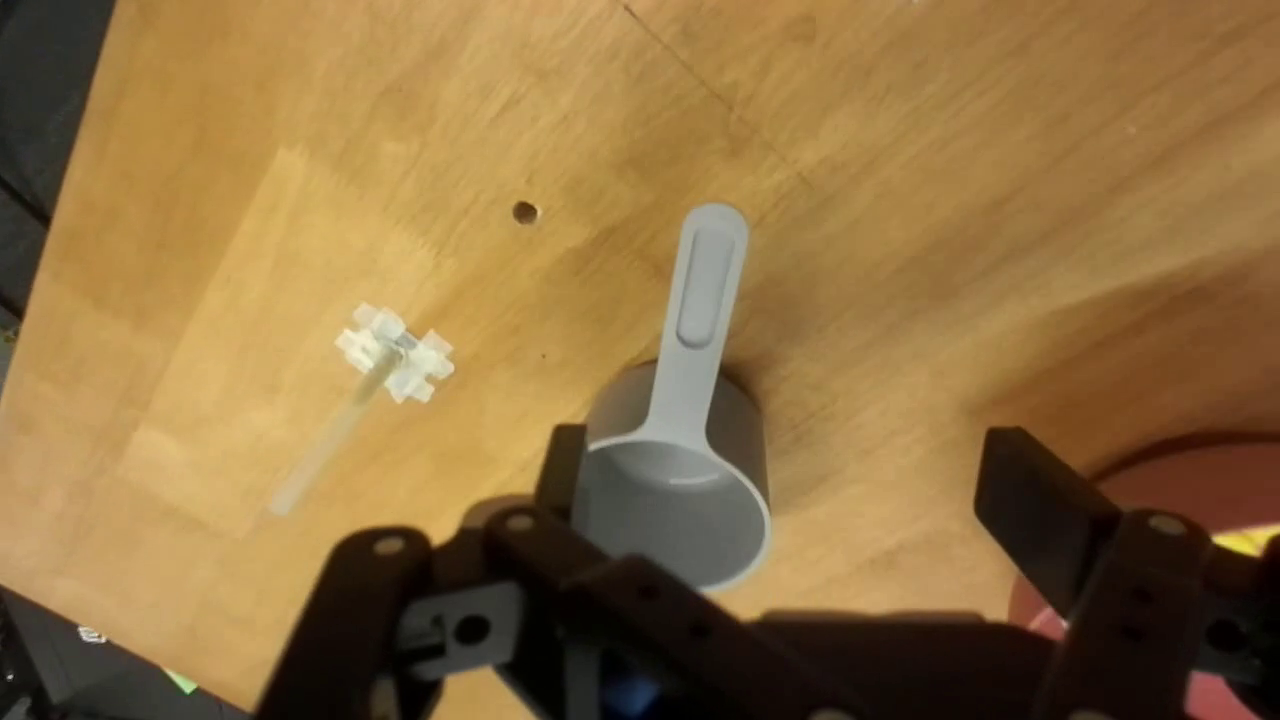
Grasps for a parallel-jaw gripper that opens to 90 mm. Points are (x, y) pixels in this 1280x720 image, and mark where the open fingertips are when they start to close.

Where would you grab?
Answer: [[287, 426], [349, 475]]

